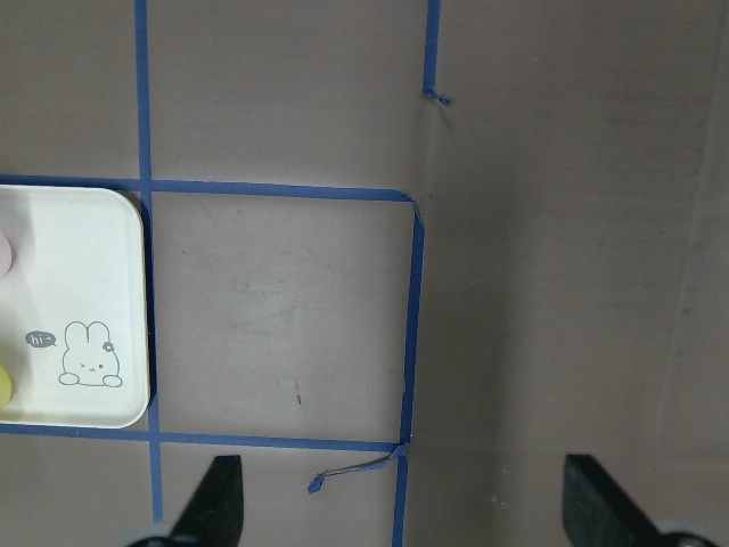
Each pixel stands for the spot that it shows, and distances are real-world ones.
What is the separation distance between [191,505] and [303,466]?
16.34 inches

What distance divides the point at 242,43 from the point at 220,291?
0.21 meters

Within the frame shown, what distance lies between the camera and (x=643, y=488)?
20.04 inches

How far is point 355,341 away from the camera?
48.4 centimetres

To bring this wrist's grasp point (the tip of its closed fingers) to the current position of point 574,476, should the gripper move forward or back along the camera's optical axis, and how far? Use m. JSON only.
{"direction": "back", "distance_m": 0.021}

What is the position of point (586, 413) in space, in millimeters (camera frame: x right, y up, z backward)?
(205, -128, -494)

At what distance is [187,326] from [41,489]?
0.755 ft

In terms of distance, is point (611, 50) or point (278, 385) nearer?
point (611, 50)

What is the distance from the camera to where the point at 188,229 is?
46.6cm

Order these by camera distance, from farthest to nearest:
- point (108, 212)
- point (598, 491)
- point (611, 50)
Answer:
point (108, 212), point (611, 50), point (598, 491)

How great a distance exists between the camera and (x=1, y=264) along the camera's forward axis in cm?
45.8

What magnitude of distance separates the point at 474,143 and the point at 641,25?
16.2cm

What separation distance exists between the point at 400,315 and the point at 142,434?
272mm

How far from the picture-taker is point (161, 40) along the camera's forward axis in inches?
17.16

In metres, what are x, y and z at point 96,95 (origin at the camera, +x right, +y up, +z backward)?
(-0.229, 0.153, -0.445)

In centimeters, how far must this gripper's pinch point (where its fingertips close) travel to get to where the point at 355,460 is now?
36.8

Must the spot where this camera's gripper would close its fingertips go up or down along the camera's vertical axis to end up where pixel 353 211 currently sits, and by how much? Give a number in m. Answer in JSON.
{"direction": "up", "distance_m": 0.114}

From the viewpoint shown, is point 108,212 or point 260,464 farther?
point 260,464

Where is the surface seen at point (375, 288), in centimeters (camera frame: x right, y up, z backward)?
(0.7, -1.2, -47.4)

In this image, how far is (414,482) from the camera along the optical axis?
0.51 m

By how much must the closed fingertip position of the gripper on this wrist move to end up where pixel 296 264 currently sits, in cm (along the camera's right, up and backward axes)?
(-7.5, 6.7, -31.1)

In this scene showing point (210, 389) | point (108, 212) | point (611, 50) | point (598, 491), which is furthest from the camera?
point (210, 389)

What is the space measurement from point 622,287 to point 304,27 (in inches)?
13.90

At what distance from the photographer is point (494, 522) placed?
518mm

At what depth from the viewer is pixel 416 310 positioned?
0.48 meters

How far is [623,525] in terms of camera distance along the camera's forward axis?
11.3 centimetres

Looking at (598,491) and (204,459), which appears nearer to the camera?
(598,491)
